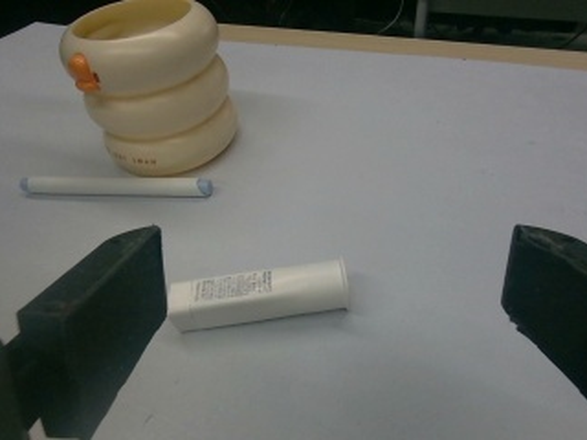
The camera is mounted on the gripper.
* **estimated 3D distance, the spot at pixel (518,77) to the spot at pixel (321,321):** 28.9 cm.
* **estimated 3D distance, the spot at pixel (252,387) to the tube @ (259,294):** 4.2 cm.
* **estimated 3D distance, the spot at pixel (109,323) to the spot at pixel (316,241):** 17.4 cm.
